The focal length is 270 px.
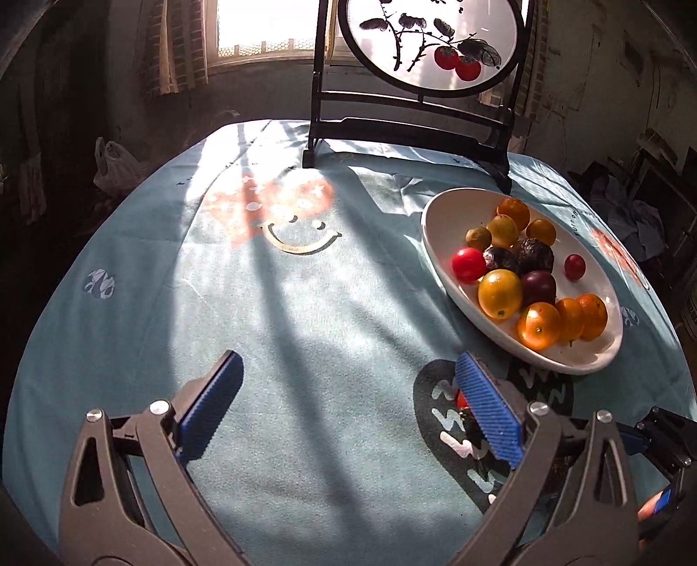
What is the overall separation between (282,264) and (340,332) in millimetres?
83

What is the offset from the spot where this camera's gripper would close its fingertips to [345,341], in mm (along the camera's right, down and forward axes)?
(-2, 11, 52)

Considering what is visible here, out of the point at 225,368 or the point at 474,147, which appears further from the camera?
the point at 474,147

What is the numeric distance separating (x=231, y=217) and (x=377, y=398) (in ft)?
0.739

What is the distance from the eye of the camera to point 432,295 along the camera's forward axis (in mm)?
212

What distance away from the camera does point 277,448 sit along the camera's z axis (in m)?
0.128

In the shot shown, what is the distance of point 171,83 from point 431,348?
1127 millimetres

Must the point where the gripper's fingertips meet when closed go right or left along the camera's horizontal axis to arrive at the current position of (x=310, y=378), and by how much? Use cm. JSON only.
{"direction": "left", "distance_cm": 2.4}

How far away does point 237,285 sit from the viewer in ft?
0.672

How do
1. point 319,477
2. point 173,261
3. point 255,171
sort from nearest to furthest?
point 319,477, point 173,261, point 255,171

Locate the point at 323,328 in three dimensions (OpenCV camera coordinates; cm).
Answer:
(-1.8, 3.7, 18.9)

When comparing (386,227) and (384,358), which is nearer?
(384,358)

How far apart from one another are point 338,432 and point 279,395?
0.043 metres

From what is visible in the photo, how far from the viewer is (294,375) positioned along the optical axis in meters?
0.162

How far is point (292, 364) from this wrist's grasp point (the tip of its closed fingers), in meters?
0.056

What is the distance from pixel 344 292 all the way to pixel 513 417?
16.2 cm

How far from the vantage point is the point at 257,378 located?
0.156 metres

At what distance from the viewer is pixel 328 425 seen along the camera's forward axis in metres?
0.142

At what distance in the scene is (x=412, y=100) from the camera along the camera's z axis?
0.369m

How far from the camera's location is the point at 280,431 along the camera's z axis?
0.443 ft

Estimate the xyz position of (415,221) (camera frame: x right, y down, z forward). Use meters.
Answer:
(0.076, -0.062, 0.296)

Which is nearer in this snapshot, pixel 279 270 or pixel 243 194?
pixel 279 270

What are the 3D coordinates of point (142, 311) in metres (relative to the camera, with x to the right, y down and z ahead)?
(-0.171, 0.029, 0.173)

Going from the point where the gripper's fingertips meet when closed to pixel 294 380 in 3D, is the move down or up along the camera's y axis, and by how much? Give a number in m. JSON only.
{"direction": "down", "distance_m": 0.031}

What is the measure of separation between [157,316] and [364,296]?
0.170 meters

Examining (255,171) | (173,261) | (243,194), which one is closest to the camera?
(173,261)

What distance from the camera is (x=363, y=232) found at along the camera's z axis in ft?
0.876
